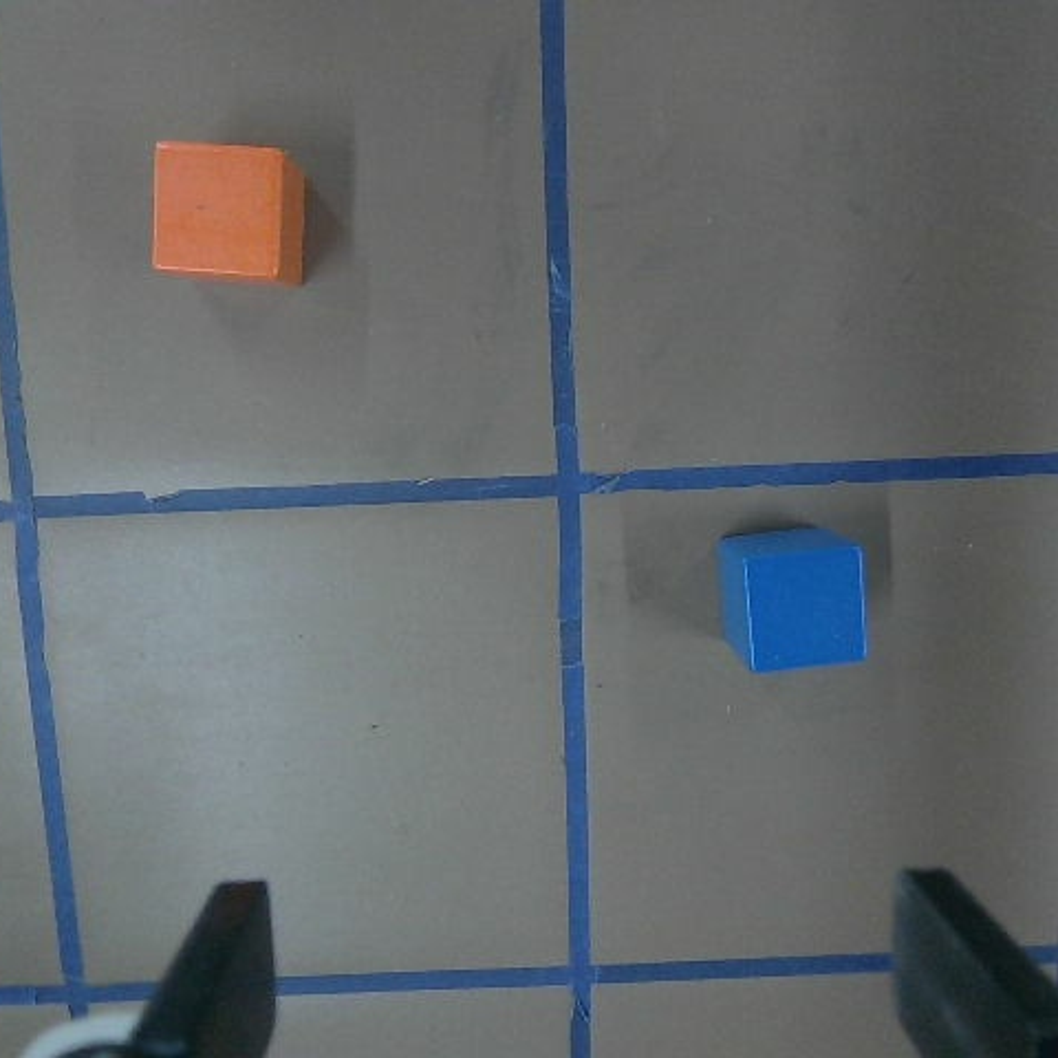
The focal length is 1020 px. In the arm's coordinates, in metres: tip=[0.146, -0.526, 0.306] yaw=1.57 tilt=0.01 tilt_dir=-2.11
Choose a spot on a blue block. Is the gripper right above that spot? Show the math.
Blue block: pixel (792, 585)
Going straight down, the gripper lands at: (533, 596)
Error right in the image ≈ 0.104 m
Error up in the image ≈ 0.010 m
Image right, in the arm's axes = (cos(yaw), sin(yaw)) = (cos(1.57), sin(1.57)) = (0.001, 1.000)
Image up, in the arm's axes = (-sin(yaw), cos(yaw)) = (-1.000, 0.001)
Move = error right · image right + error up · image up = 0.104 · (0.001, 1.000) + 0.010 · (-1.000, 0.001) = (-0.010, 0.104) m
Target = tip + move = (0.146, -0.526) + (-0.010, 0.104) = (0.136, -0.422) m
Distance to move = √((-0.010)² + 0.104²) = 0.104 m
Lined up (within 0.02 m)? 0.104 ≥ 0.02, so no
